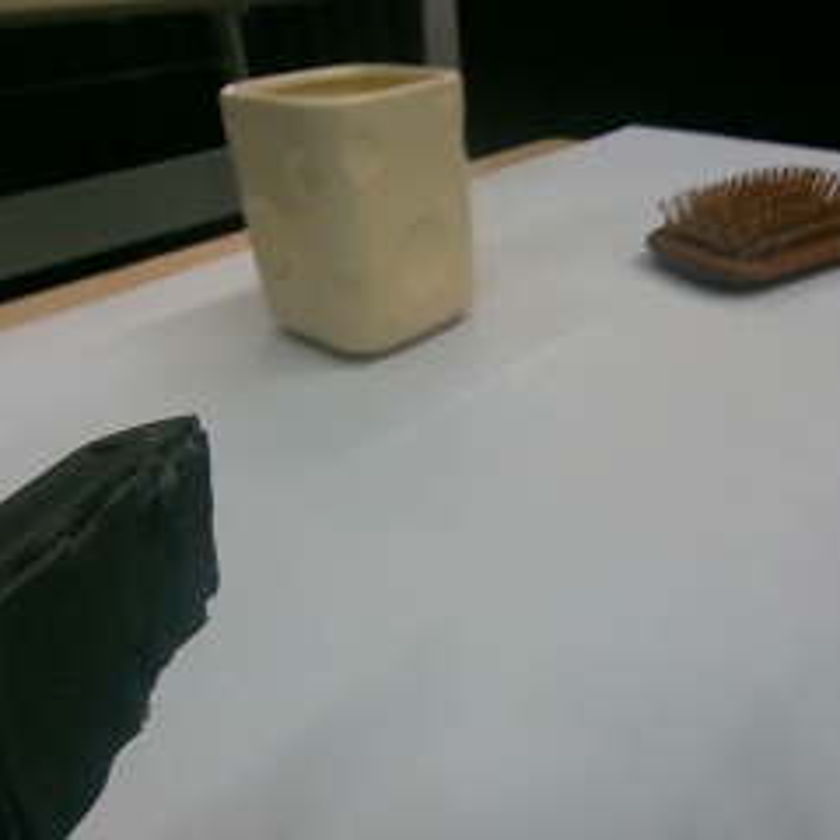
Where along the depth axis is the cup, counting from the camera? Use a full sentence.
Answer: The depth of the cup is 0.284m.
gripper aperture needed for the cup? Use a full sentence.
Answer: Width-wise, the cup comes in at 0.096m.
